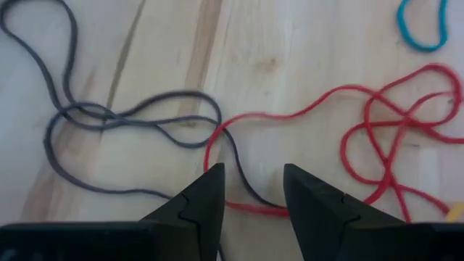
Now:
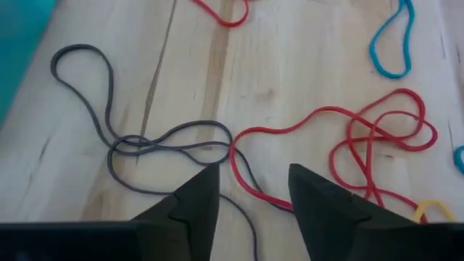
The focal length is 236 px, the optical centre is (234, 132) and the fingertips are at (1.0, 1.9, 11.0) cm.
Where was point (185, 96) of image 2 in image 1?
[167, 59]
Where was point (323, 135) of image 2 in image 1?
[335, 116]
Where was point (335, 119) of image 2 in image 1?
[350, 98]
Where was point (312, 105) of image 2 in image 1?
[324, 81]
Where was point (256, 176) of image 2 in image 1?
[244, 165]
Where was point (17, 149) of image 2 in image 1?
out of view
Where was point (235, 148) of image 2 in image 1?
[225, 130]
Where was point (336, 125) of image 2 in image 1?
[352, 105]
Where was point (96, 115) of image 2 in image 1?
[52, 78]
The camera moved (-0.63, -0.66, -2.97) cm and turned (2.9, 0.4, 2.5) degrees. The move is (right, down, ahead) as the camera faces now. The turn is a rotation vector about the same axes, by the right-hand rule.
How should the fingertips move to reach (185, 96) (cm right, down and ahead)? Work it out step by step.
In image 1: (167, 59)
Lens distortion: small
Corrected for the turn = (167, 59) rotated by (-2.9, -0.4, -2.5) degrees = (163, 75)
Disparity in x = 163 − 185 = -22 px
Pixels from centre = 163 − 234 = -71 px
Depth = (focal length × move right − pixels from centre × move ahead) ÷ disparity = (236 × (-0.63) − (-71) × (-2.97)) ÷ (-22) = (-148.68 − 210.87) ÷ (-22) = -359.55 ÷ (-22) = 16.3 cm
Right of the camera = (x − centre x) × depth ÷ focal length = (185 − 234) × 16.3 ÷ 236 = -3.4 cm
Down from the camera = (y − centre y) × depth ÷ focal length = (96 − 132) × 16.3 ÷ 236 = -2.5 cm
From the fingertips = (right, down, depth) − fingertips = (-3.4, -2.5, 16.3) − (1.0, 1.9, 11.0) = (-4.4, -4.4, 5.3) cm
Between the fingers? no
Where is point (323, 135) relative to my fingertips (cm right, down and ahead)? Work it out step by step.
In image 1: (335, 116)
Lens distortion: small
Corrected for the turn = (335, 116) rotated by (-2.9, -0.4, -2.5) degrees = (332, 124)
Disparity in y = 124 − 135 = -11 px
Pixels from centre = 124 − 132 = -8 px
Depth = (focal length × move down − pixels from centre × move ahead) ÷ disparity = (236 × (-0.66) − (-8) × (-2.97)) ÷ (-11) = (-155.76 − 23.76) ÷ (-11) = -179.52 ÷ (-11) = 16.3 cm
Right of the camera = (x − centre x) × depth ÷ focal length = (323 − 234) × 16.3 ÷ 236 = 6.1 cm
Down from the camera = (y − centre y) × depth ÷ focal length = (135 − 132) × 16.3 ÷ 236 = 0.2 cm
From the fingertips = (right, down, depth) − fingertips = (6.1, 0.2, 16.3) − (1.0, 1.9, 11.0) = (5.1, -1.7, 5.3) cm
Between the fingers? no
